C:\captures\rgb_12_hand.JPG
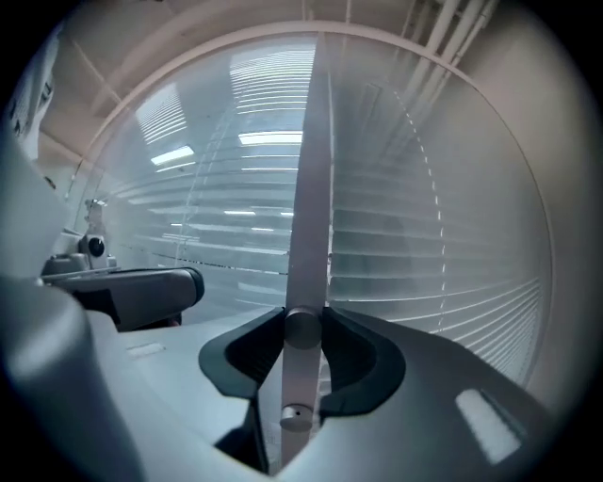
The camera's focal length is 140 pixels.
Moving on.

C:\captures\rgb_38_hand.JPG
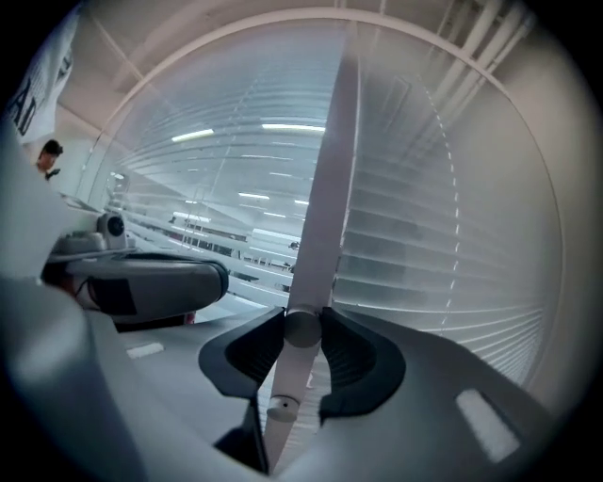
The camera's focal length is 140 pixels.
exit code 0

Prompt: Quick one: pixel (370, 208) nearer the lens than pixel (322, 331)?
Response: nope

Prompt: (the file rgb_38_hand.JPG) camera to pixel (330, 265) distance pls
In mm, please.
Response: ~110 mm

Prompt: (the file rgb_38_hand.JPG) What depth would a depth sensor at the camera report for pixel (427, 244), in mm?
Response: ~131 mm

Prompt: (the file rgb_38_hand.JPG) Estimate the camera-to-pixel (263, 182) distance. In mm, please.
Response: ~176 mm

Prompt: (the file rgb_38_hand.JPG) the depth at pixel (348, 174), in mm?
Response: ~116 mm

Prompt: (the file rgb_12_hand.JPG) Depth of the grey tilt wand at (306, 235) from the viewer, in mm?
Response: ~112 mm

